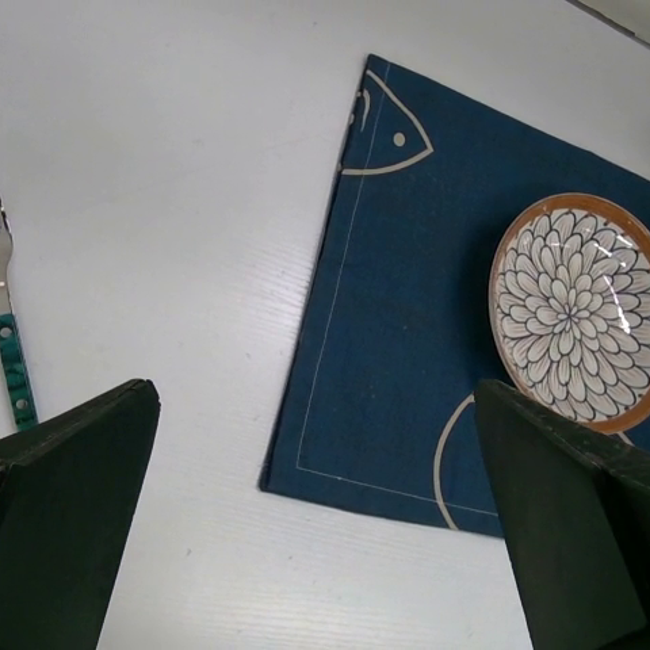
Question: Compute the distance along the gripper's forward axis from the finger tips to the green riveted handle at (11, 362). A rough figure will do.
Answer: Looks like 11 cm.

Question: What's the left-right separation from the fingertips to the green riveted handle at (11, 362)? A rough figure will do.
Answer: 20 cm to the left, more or less.

